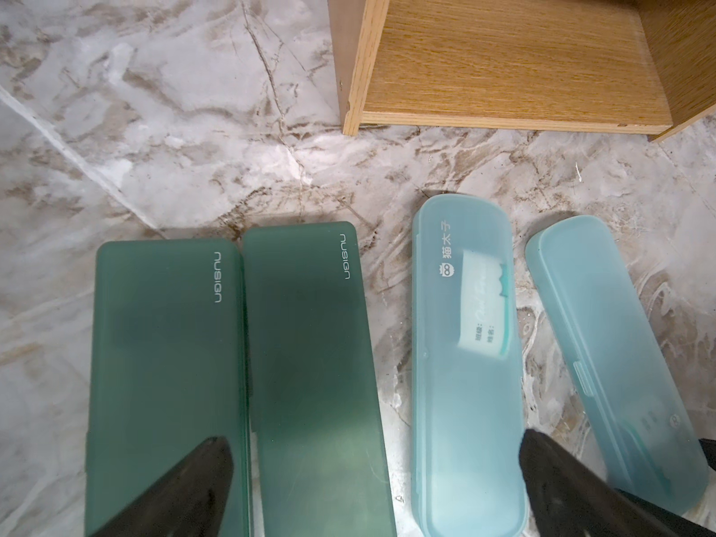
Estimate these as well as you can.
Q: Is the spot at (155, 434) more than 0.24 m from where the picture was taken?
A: nope
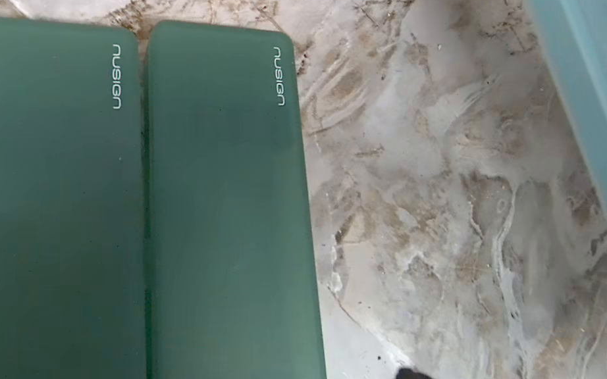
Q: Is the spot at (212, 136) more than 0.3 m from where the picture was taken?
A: nope
